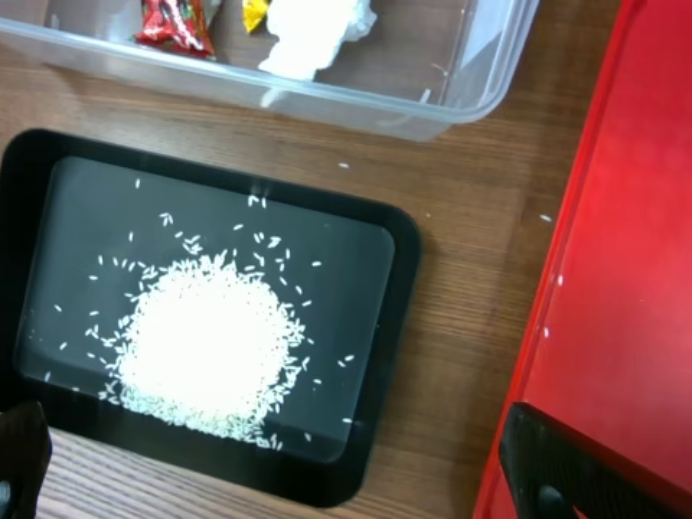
In this picture, the black tray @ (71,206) is left of the gripper or right?
Answer: left
Would the black tray remain out ahead of the end effector after it moves 300 millimetres forward? Answer yes or no.
Answer: no
